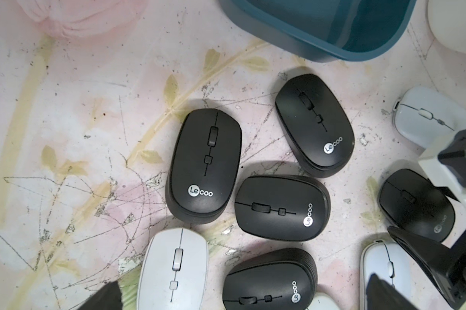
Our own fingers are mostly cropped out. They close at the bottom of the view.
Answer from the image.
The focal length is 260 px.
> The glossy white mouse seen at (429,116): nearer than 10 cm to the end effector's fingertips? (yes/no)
No.
